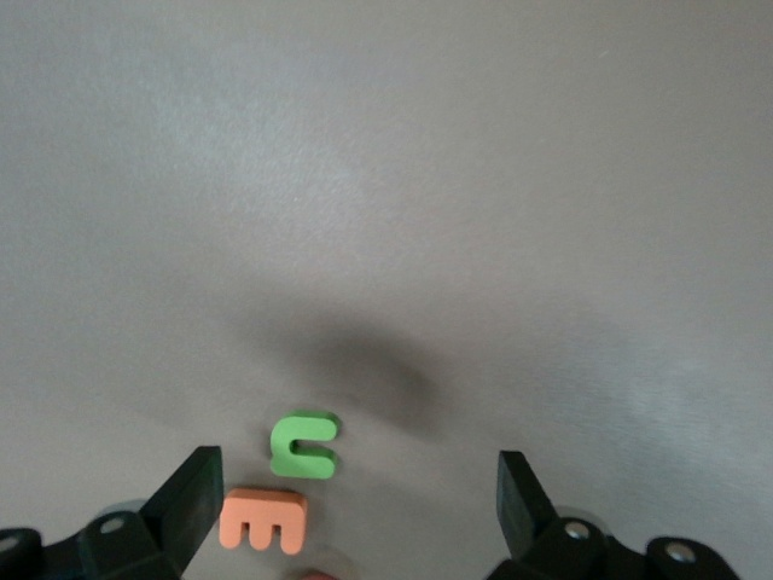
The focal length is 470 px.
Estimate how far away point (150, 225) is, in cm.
17.7
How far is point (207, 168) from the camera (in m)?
0.176
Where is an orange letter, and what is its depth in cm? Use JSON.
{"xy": [256, 510], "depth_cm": 17.8}
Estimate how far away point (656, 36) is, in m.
0.173
